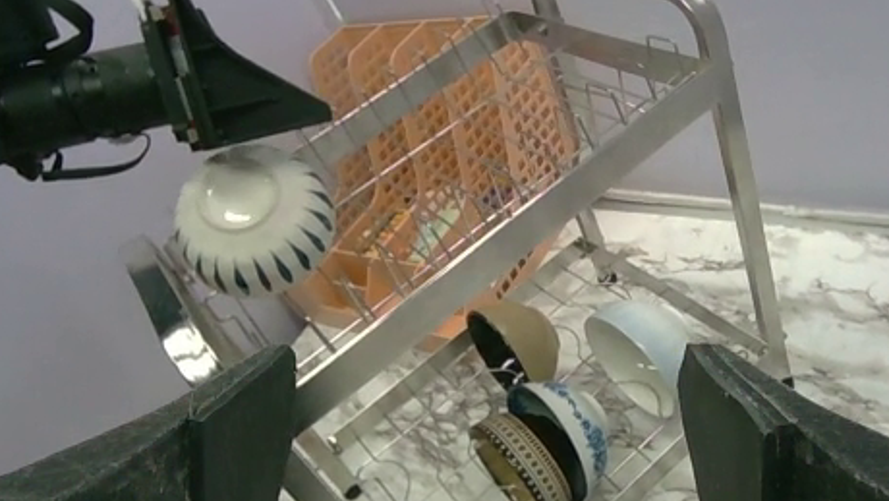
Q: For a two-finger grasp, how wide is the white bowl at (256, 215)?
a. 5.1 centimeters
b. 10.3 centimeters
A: b
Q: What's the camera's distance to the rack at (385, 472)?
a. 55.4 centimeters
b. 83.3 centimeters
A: b
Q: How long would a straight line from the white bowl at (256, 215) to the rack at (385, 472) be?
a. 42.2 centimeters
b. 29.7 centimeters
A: a
